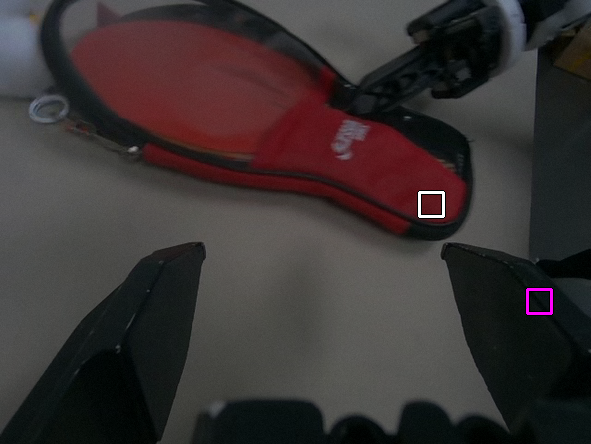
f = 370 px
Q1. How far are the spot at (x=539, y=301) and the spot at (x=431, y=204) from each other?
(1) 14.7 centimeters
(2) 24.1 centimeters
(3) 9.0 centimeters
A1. (1)

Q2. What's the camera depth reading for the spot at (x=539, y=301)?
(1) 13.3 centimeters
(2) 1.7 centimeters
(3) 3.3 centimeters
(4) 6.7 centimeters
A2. (4)

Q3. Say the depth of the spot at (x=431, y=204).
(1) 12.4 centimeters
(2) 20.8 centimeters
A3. (2)

